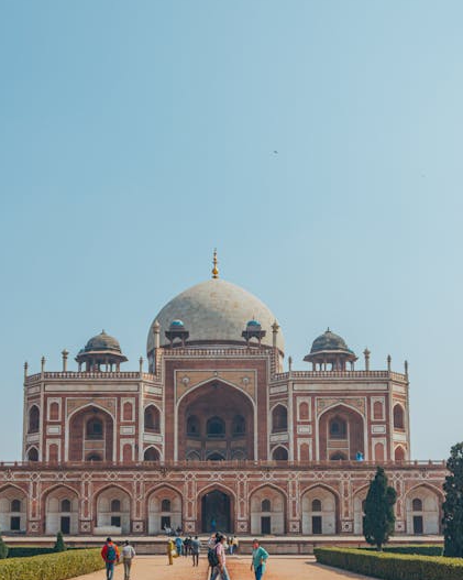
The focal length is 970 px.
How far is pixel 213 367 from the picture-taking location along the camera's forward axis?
54866 mm

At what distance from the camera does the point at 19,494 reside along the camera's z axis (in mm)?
46843

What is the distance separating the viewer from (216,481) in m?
46.7

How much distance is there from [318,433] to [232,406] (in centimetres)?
650

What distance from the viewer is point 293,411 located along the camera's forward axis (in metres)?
53.0

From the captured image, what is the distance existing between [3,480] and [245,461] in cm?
1172

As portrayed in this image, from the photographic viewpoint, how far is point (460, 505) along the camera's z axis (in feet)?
99.6

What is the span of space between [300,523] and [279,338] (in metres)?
17.5

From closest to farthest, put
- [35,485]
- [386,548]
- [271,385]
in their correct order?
1. [386,548]
2. [35,485]
3. [271,385]

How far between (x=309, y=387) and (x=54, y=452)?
1436 cm

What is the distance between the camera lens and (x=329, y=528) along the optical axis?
1844 inches

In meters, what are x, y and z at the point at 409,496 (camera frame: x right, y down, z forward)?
(8.65, 10.05, 47.09)

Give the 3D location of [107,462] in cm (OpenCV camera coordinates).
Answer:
(-604, 839, 4689)

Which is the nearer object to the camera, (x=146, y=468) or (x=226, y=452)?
(x=146, y=468)

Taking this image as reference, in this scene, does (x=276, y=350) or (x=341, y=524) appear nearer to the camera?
(x=341, y=524)

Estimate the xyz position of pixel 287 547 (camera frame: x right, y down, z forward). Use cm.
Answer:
(229, 1053, 3957)

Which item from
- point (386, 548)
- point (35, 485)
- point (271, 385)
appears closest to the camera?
point (386, 548)

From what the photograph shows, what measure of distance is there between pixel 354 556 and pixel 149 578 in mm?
6028

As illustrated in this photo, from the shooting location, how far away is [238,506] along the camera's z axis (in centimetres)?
4627

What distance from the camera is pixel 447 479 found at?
3195 cm

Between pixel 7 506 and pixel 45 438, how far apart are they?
613 cm

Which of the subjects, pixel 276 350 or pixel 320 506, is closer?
pixel 320 506

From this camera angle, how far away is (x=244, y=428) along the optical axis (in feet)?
188
